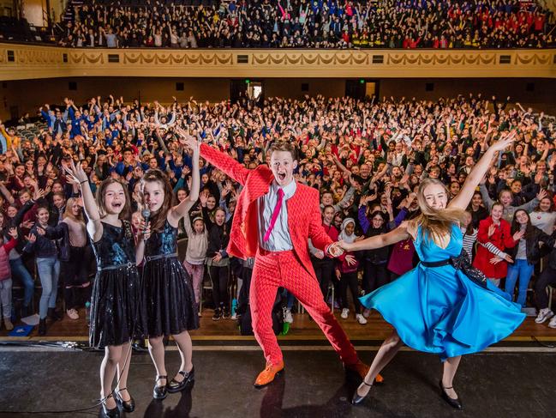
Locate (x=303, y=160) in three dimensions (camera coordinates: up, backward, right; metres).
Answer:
(0.94, -9.71, 0.50)

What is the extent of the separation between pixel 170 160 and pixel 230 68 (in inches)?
514

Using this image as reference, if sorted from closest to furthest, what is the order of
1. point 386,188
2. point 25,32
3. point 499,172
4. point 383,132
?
1. point 386,188
2. point 499,172
3. point 383,132
4. point 25,32

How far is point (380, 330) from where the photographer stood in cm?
548

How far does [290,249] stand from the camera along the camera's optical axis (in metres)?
4.03

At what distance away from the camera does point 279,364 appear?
4.20 m

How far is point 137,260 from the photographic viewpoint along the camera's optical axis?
12.2ft

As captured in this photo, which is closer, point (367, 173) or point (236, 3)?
point (367, 173)

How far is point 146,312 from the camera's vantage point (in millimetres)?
3699

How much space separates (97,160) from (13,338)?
4.46 meters

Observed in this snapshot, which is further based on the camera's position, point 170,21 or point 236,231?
point 170,21

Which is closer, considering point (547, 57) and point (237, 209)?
point (237, 209)

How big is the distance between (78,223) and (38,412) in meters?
2.28

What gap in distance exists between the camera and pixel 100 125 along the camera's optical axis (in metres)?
13.6

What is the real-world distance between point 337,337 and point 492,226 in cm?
270

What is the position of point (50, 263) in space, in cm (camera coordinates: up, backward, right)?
(-59, -546, -247)

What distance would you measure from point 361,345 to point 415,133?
1047 cm

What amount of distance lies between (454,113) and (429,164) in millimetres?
9335

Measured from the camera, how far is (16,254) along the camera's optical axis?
543 cm

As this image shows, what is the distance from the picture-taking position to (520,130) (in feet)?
44.4

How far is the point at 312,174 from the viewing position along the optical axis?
794 centimetres

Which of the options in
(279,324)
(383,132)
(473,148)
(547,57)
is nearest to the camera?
(279,324)

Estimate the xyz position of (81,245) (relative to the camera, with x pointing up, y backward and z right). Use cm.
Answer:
(-41, -556, -217)
